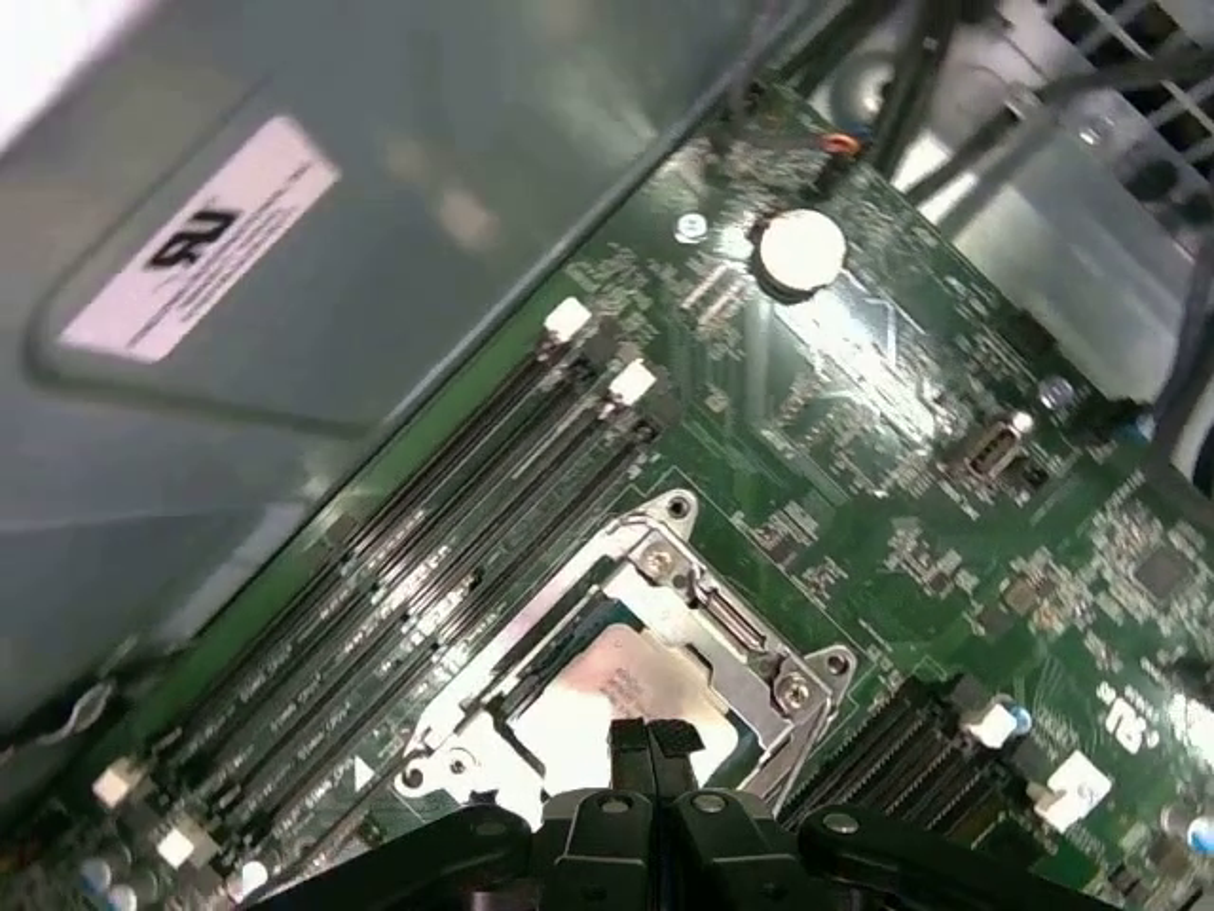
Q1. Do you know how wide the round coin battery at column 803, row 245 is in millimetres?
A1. 23

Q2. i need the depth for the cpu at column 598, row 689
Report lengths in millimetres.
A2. 179

